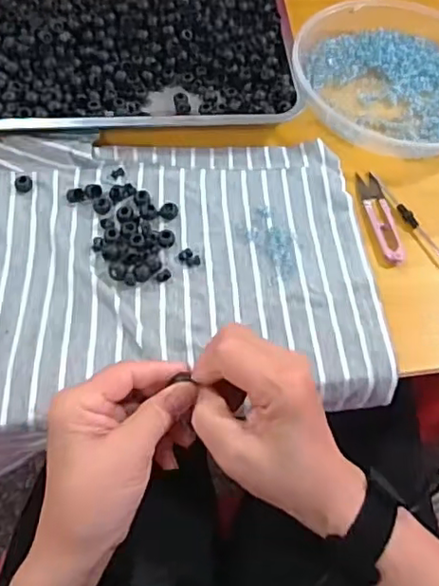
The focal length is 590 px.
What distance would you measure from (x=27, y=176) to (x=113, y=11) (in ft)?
0.683

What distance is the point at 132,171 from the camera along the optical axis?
55.2 centimetres

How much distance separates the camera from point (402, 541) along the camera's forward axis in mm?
370

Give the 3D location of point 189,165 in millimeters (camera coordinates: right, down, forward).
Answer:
(-30, -125, 560)

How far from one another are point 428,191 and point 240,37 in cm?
25.7

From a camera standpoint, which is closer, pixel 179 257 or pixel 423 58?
pixel 179 257

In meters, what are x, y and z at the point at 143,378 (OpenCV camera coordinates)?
(-0.048, 0.052, 0.393)

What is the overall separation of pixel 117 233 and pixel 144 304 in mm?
69

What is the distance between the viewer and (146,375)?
39.4 cm

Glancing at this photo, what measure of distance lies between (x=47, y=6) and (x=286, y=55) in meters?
0.260

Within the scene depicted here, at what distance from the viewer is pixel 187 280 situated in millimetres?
508

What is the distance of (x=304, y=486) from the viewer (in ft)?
1.169

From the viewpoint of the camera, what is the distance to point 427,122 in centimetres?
59.5

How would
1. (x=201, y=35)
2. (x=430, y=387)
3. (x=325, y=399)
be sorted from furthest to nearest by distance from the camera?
(x=430, y=387)
(x=201, y=35)
(x=325, y=399)

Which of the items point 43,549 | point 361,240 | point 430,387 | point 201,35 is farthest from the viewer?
point 430,387

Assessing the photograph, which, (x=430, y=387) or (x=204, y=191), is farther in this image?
(x=430, y=387)

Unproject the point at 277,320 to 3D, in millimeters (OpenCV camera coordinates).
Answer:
(48, 20, 496)

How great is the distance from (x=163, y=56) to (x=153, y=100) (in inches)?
2.00

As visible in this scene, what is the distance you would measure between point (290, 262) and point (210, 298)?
7.8cm

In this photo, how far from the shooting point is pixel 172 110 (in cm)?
59.3

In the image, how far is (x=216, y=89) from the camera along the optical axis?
0.605 metres

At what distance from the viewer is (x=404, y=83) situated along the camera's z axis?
2.025ft
